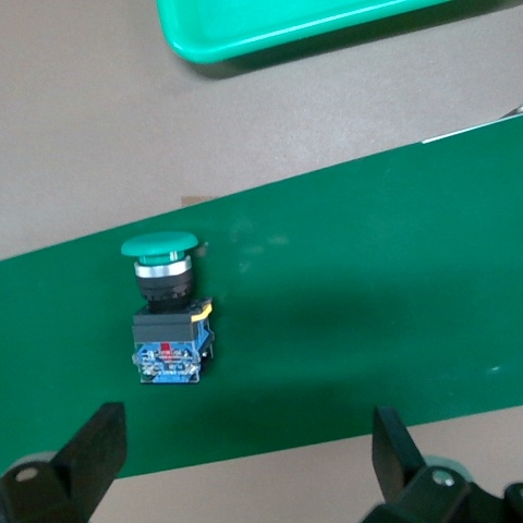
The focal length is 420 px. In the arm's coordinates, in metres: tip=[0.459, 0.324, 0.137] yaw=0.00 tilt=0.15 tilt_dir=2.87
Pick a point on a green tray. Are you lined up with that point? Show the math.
Green tray: pixel (208, 32)
Where the gripper would land: (278, 360)
Offset right in the picture ≈ -0.055 m
Offset up in the picture ≈ 0.210 m
Picture right, in the arm's axes = (cos(yaw), sin(yaw)) = (cos(0.00), sin(0.00)) = (1.000, 0.000)
Picture up, in the arm's axes = (-sin(yaw), cos(yaw)) = (0.000, 1.000)
Move = offset right × picture right + offset up × picture up = -0.055 × (1.000, 0.000) + 0.210 × (0.000, 1.000) = (-0.055, 0.210) m
New position = tip + move = (0.459, 0.324) + (-0.055, 0.210) = (0.404, 0.534) m
Distance to move = √((-0.055)² + 0.210²) = 0.217 m
Lined up (within 0.02 m)? 0.217 ≥ 0.02, so no
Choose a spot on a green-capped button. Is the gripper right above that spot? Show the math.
Green-capped button: pixel (158, 247)
Where the gripper would land: (278, 360)
Offset right in the picture ≈ -0.059 m
Offset up in the picture ≈ 0.064 m
Picture right, in the arm's axes = (cos(yaw), sin(yaw)) = (cos(0.00), sin(0.00)) = (1.000, 0.000)
Picture up, in the arm's axes = (-sin(yaw), cos(yaw)) = (0.000, 1.000)
Move = offset right × picture right + offset up × picture up = -0.059 × (1.000, 0.000) + 0.064 × (0.000, 1.000) = (-0.059, 0.064) m
New position = tip + move = (0.459, 0.324) + (-0.059, 0.064) = (0.400, 0.388) m
Distance to move = √((-0.059)² + 0.064²) = 0.087 m
Lined up (within 0.02 m)? 0.087 ≥ 0.02, so no
